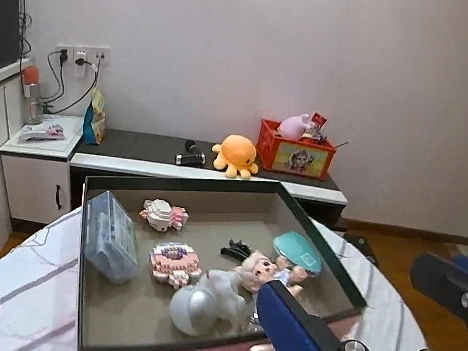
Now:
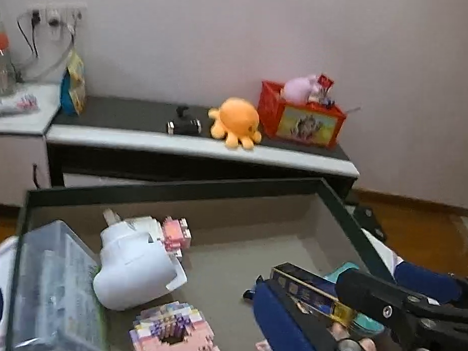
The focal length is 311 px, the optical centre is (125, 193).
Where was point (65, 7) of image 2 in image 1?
[90, 48]
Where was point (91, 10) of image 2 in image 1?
[113, 51]
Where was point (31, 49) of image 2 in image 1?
[58, 83]
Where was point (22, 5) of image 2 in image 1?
[52, 43]
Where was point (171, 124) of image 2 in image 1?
[179, 156]
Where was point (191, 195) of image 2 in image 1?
[188, 187]
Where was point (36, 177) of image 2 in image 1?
[58, 196]
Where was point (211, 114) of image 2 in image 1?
[215, 148]
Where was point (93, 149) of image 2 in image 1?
[111, 174]
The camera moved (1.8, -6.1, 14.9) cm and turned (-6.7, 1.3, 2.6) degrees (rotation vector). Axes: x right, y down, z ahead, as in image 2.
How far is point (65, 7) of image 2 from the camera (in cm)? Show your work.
Match in image 1: (90, 48)
Lens distortion: too large to triangulate
Estimated depth ≈ 105.1 cm
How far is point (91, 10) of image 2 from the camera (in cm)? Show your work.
Match in image 1: (113, 51)
Lens distortion: too large to triangulate
Estimated depth ≈ 105.6 cm
